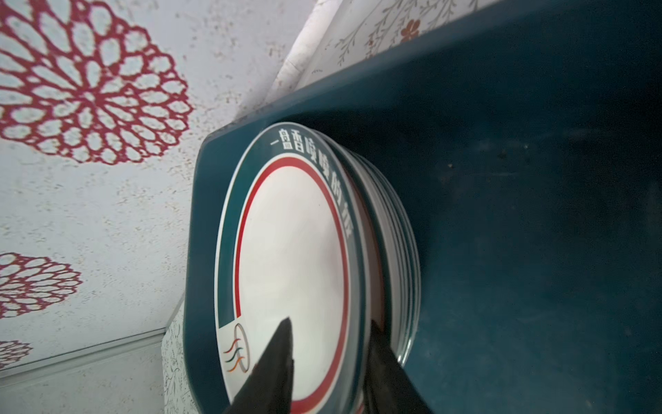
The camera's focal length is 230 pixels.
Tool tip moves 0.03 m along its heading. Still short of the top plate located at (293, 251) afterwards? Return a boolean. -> True
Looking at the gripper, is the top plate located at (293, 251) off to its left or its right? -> Left
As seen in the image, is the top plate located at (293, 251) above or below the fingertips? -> Above
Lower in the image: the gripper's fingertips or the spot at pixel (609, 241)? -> The gripper's fingertips
